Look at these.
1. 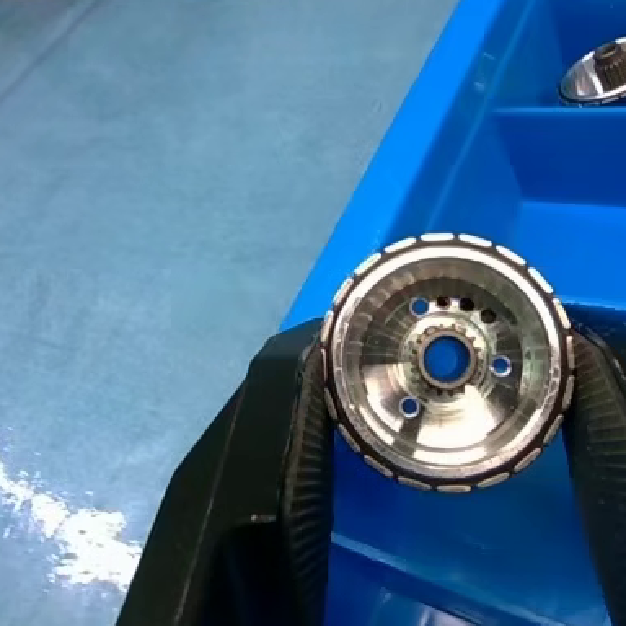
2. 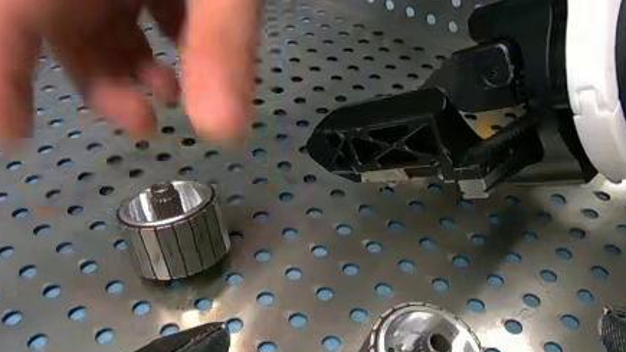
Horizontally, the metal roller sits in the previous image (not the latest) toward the right.
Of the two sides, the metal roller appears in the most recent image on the left.
